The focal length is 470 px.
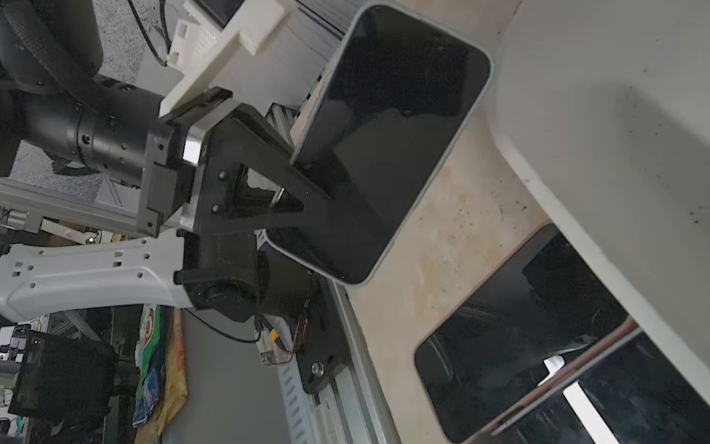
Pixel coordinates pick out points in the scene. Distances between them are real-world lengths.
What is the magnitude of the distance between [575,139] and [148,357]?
0.71m

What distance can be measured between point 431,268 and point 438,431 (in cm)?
10.8

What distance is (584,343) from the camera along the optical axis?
0.30 meters

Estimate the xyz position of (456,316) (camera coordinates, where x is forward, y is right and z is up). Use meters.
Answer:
(0.370, 0.067, -0.061)

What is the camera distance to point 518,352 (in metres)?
0.33

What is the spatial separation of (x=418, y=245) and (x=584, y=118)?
0.518ft

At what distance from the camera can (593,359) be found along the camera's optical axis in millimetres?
299

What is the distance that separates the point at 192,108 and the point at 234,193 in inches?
1.99

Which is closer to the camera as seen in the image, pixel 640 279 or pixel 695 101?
pixel 640 279

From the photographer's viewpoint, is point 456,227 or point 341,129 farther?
point 456,227

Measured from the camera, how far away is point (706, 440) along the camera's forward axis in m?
0.26

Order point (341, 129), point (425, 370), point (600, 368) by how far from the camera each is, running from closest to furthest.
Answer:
point (341, 129) < point (600, 368) < point (425, 370)

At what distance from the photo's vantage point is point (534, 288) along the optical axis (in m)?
0.33

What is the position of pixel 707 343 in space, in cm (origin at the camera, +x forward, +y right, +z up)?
(20.5, 12.1, -3.8)

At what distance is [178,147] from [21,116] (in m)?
0.11

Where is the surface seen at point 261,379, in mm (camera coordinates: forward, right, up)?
(550, -113, -169)

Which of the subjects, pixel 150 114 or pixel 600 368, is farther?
pixel 600 368

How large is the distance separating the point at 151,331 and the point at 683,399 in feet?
2.37

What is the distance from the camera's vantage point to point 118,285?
0.40 metres

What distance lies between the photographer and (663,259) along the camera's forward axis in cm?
24.0

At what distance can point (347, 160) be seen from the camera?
26.4 cm

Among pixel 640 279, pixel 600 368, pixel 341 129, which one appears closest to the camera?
pixel 640 279

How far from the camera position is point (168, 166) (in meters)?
0.23
